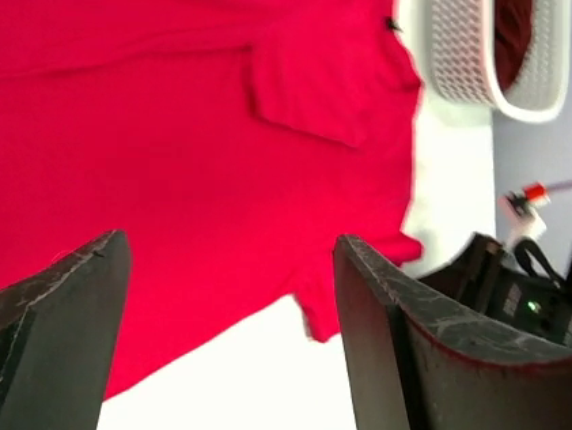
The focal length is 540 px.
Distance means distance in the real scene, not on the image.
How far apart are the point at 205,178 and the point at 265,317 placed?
5.78 inches

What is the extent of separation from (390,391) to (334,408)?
20.32 inches

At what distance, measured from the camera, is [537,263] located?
1.884 feet

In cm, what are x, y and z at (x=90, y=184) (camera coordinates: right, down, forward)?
(-13.6, -2.1, 36.0)

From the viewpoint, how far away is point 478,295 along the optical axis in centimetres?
55.6

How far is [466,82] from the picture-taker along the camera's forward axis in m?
0.620

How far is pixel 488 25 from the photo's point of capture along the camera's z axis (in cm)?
58.1

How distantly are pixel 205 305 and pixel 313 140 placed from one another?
18.7 centimetres

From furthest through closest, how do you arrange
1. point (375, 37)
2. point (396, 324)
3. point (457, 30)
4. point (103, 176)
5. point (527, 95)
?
point (527, 95) > point (457, 30) > point (375, 37) > point (103, 176) > point (396, 324)

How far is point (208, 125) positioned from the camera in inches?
16.80

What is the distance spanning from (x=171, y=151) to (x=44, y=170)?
3.92 inches

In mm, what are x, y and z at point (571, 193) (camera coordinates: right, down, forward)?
(409, -31, 792)

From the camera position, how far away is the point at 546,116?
70.2 centimetres

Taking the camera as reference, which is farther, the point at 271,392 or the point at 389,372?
the point at 271,392

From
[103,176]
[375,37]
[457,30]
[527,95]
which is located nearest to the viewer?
[103,176]

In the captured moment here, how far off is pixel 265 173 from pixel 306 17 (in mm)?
152

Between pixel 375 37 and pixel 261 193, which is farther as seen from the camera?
pixel 375 37

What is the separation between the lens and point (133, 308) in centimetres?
39.3

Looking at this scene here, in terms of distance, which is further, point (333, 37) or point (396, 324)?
point (333, 37)

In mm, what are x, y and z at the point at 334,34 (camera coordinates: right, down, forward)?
(48, -177, 518)

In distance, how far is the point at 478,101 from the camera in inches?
24.88

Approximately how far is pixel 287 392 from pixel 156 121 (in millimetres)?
290

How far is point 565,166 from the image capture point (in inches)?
31.17
